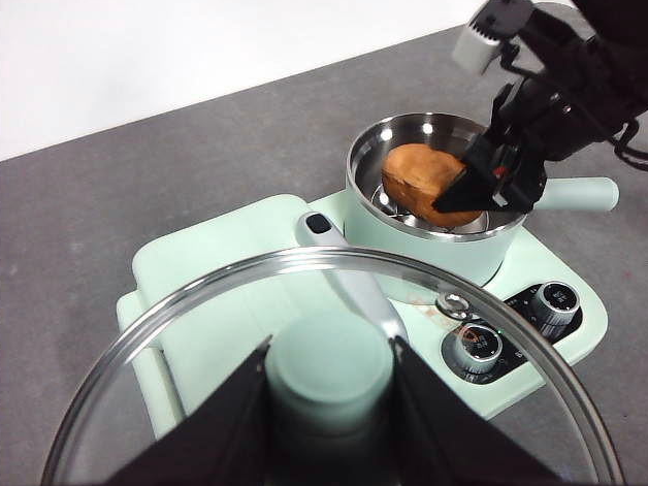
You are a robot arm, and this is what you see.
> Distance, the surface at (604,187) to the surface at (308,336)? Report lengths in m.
I'd say 0.395m.
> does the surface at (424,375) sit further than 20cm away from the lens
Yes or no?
No.
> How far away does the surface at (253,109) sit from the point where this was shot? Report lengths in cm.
Around 69.2cm.
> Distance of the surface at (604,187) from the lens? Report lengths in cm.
It's about 40.9cm away.
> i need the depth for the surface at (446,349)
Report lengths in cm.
About 37.4cm.
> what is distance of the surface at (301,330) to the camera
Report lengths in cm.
The surface at (301,330) sits about 11.2cm away.
